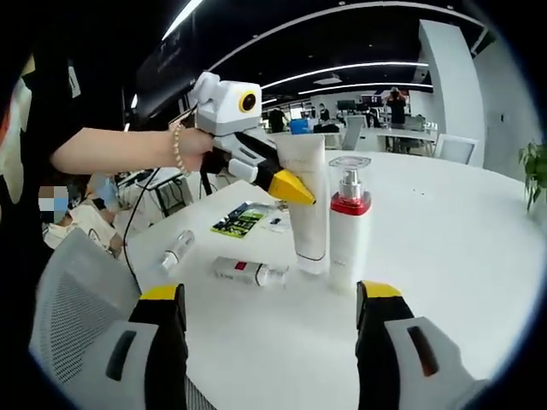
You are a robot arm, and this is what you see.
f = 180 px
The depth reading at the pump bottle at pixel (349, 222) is 16.2 centimetres.
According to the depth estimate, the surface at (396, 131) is 206.0 centimetres from the camera.
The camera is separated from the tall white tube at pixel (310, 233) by 21.4 centimetres.
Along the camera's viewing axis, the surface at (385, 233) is 29.1 centimetres out.
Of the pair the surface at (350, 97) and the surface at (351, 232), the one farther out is the surface at (350, 97).
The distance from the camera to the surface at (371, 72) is 377.9 centimetres.
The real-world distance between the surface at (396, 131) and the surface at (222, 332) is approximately 297.8 centimetres.
